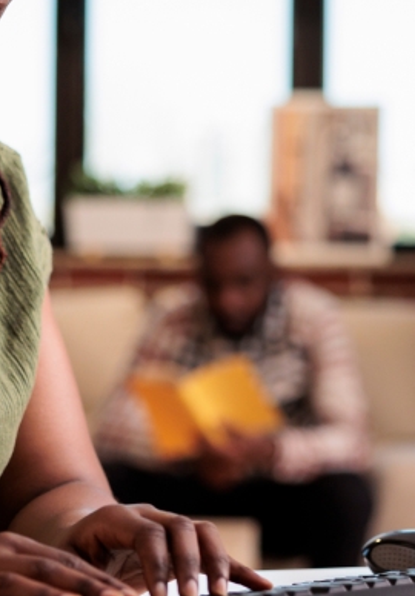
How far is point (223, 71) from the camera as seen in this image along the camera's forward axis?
4.65 m

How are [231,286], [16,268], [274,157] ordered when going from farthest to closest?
[274,157]
[231,286]
[16,268]

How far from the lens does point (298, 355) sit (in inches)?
152

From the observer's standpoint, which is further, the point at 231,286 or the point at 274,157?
the point at 274,157

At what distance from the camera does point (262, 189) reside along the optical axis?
4624mm

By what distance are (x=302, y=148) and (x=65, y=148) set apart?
793 mm

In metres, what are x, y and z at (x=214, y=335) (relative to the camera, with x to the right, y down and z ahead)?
(0.02, 0.10, 3.90)

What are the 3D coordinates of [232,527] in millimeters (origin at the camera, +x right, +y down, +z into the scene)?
(61, 558, 3493)

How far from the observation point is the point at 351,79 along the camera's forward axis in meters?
4.61

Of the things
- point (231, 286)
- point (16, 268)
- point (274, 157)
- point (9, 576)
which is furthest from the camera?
point (274, 157)

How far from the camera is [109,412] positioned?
385 centimetres

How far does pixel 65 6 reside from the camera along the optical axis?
466 centimetres

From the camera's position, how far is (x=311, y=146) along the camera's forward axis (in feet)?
14.8

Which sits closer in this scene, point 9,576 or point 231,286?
point 9,576

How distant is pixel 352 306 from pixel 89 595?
3.53 meters

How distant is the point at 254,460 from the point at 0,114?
1.70 metres

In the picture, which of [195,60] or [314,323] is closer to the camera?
[314,323]

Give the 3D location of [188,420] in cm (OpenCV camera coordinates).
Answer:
(-5, 30, 347)

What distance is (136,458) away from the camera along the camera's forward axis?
12.2ft

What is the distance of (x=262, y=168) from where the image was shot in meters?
4.62

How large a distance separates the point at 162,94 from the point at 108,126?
209 mm

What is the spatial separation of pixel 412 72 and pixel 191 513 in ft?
5.72

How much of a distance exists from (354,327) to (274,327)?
40 centimetres
